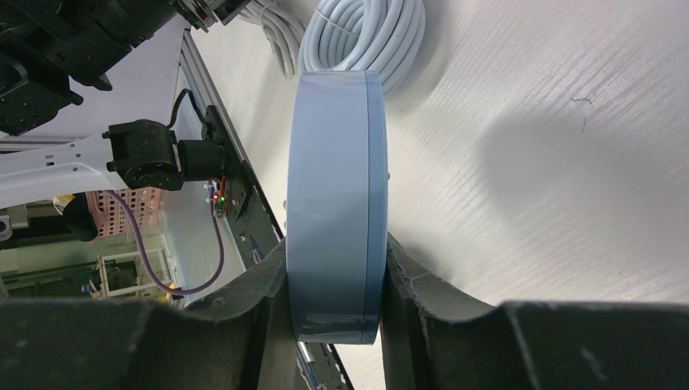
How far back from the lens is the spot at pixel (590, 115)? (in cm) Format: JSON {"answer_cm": 17.2}
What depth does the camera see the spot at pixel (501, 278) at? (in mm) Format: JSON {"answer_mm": 215}
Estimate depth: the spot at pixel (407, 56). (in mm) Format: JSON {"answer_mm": 236}
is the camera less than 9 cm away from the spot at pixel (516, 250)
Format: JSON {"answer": false}
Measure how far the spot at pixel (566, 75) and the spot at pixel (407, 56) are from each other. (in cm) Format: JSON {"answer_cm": 9.7}
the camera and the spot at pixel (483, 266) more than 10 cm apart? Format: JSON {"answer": true}
